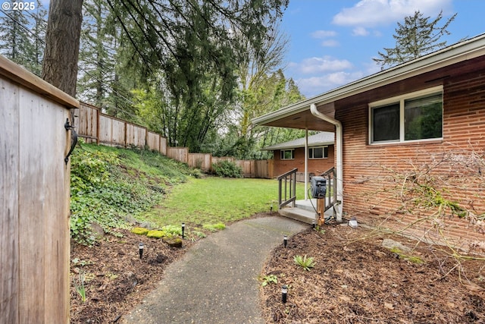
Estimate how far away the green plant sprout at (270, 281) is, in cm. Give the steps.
Opposite edges: (261, 281), (277, 278)
Real size ≈ 21.9 cm
Size in pixels = √((277 − 261)² + (281 − 278)²) = 16 px
Focal length ≈ 230 px
Distance = focal length × real size / size in pixels = 230 × 21.9 / 16 = 314.8 cm
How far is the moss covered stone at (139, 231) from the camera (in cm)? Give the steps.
Opposite edges: (131, 229), (148, 232)
Real size ≈ 31.5 cm
Size in pixels = √((148 − 131)² + (232 − 229)²) = 17 px
Distance = focal length × real size / size in pixels = 230 × 31.5 / 17 = 426.2 cm
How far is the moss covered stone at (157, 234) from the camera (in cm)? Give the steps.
Opposite edges: (147, 233), (165, 235)
Real size ≈ 34.5 cm
Size in pixels = √((165 − 147)² + (235 − 233)²) = 18 px
Distance = focal length × real size / size in pixels = 230 × 34.5 / 18 = 440.8 cm
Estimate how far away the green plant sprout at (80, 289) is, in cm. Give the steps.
Opposite edges: (80, 273), (82, 301)
Real size ≈ 30.9 cm
Size in pixels = √((82 − 80)² + (301 − 273)²) = 28 px
Distance = focal length × real size / size in pixels = 230 × 30.9 / 28 = 253.8 cm
